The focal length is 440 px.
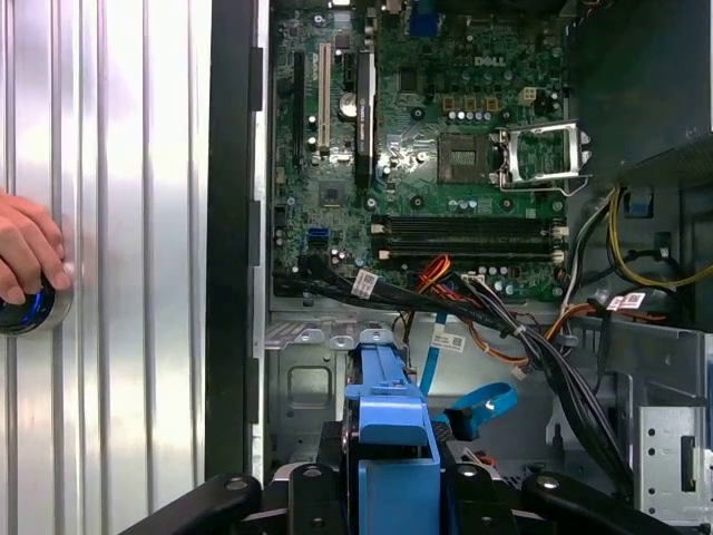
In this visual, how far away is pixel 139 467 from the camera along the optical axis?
0.379 m

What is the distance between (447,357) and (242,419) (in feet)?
0.718

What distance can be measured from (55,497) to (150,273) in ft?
0.686

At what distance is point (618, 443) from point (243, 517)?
25.1 cm

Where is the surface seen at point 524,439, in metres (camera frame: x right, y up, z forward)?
(0.148, -0.145, 0.382)

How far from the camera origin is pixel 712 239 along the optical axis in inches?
14.01

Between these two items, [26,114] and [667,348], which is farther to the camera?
[26,114]

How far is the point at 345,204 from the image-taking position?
1.203 ft

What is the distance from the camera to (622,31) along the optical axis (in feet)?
1.009

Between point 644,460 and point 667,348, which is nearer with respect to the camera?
point 644,460

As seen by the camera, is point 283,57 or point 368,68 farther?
point 283,57

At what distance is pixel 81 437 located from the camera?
1.239ft

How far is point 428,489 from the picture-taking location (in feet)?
0.369

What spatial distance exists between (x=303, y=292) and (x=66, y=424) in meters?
0.238

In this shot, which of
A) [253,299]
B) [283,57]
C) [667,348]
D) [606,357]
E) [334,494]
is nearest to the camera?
[334,494]

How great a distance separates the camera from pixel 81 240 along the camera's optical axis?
380 mm

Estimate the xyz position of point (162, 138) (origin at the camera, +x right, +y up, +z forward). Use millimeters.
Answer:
(-167, 116, 383)

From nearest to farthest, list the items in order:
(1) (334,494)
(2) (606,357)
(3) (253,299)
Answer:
(1) (334,494) → (3) (253,299) → (2) (606,357)

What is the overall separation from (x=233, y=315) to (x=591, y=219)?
0.992 feet

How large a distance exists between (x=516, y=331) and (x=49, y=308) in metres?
0.365

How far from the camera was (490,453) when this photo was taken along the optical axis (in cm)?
38.1

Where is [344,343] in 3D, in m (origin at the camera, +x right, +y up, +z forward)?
(-0.004, -0.036, 0.222)

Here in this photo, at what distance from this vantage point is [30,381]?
0.378 metres
